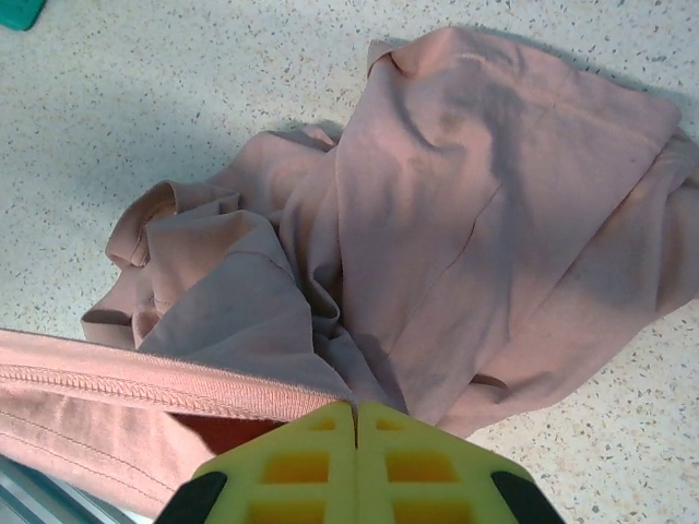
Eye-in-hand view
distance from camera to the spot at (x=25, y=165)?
About 409 mm.
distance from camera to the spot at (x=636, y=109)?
About 232 mm.
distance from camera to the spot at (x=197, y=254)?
About 288 mm.
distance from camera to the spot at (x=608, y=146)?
About 230 mm.
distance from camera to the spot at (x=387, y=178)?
About 245 mm.
